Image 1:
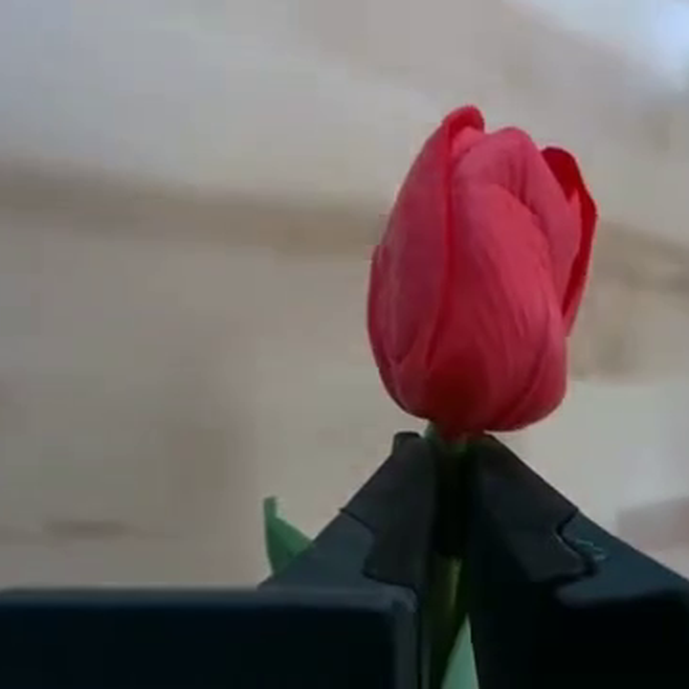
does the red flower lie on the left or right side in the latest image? Right.
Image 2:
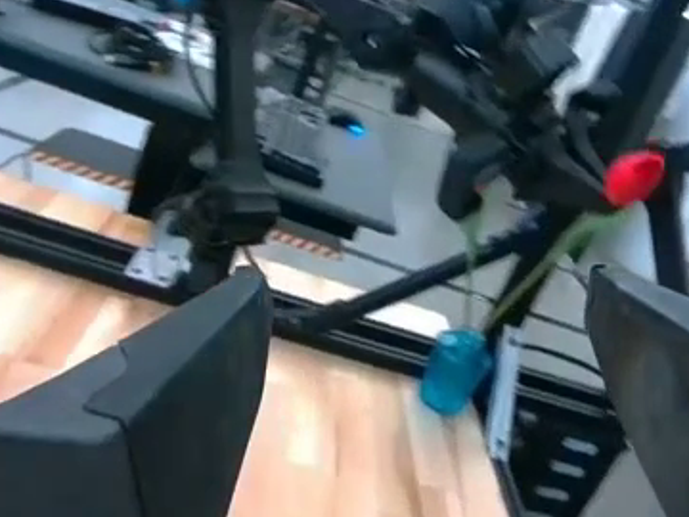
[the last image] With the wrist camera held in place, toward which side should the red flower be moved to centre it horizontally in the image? Left.
